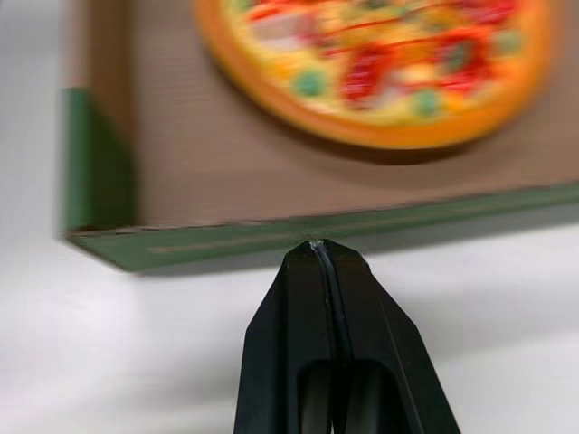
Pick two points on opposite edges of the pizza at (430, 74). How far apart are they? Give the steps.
Actual size ≈ 14.3 cm
Edge pixels: (230, 74), (544, 74)
Size in pixels = 544 - 230 = 314 px
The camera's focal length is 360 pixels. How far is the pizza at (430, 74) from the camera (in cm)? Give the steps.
Distance = focal length * actual size / size in pixels = 360 * 14.3 / 314 = 16.4 cm
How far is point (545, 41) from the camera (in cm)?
16.5
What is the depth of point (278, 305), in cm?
7.0
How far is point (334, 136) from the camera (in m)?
0.145
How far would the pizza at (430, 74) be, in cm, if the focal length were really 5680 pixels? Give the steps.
Distance = focal length * actual size / size in pixels = 5680 * 14.3 / 314 = 258.7 cm
